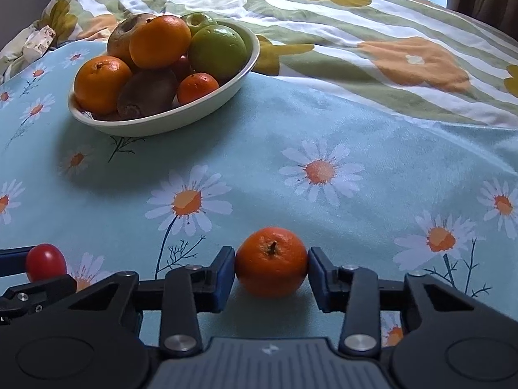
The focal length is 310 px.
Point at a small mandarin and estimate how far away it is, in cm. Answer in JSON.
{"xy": [271, 262], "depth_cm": 13.0}
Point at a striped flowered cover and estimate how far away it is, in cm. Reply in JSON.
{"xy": [348, 31], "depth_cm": 73.2}
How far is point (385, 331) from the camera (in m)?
0.141
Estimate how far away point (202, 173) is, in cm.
22.3
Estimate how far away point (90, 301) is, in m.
0.074
